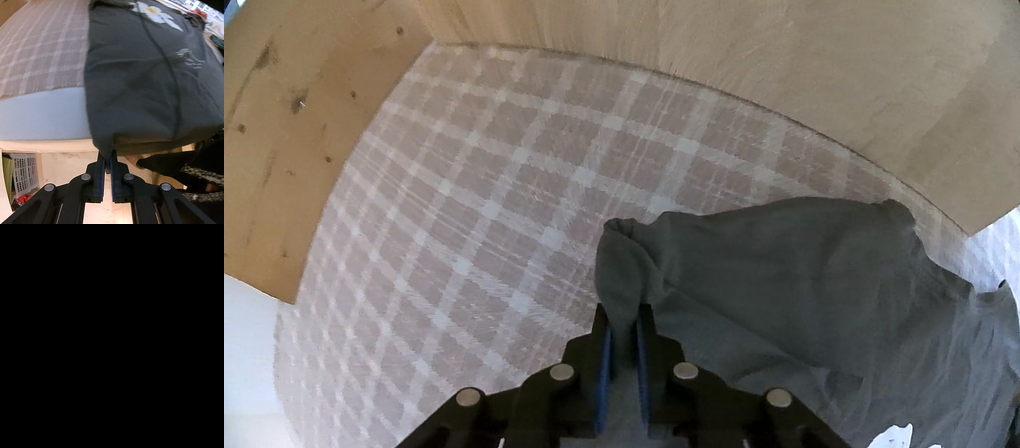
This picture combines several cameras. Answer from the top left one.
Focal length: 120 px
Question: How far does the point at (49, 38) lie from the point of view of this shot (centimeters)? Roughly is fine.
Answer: approximately 21 centimeters

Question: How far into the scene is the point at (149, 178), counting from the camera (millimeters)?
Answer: approximately 882 millimeters

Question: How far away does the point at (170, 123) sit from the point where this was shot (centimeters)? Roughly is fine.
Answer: approximately 14 centimeters

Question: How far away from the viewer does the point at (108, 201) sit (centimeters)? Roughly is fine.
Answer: approximately 81 centimeters

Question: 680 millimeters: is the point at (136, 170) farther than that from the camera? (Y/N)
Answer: Y

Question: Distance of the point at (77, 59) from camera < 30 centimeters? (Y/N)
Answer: Y

